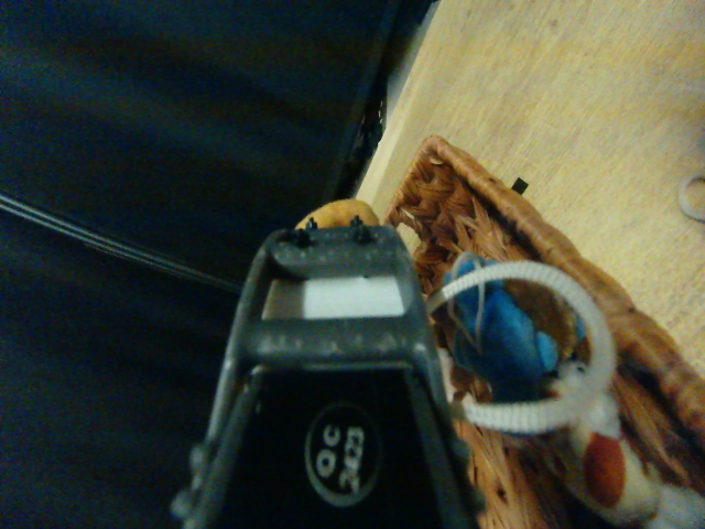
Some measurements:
In this image, the point at column 336, row 104 is behind the point at column 654, row 488 by roughly 0.381 m.
From where the picture was taken, the point at column 671, row 271 is about 0.137 m away.
The camera depth at the point at column 165, row 82 is 0.448 m.
Of the point at column 682, row 189 and the point at column 465, row 214, the one nearer the lens is the point at column 682, row 189.
The point at column 596, row 27 has a depth from the camera of 0.194 m.
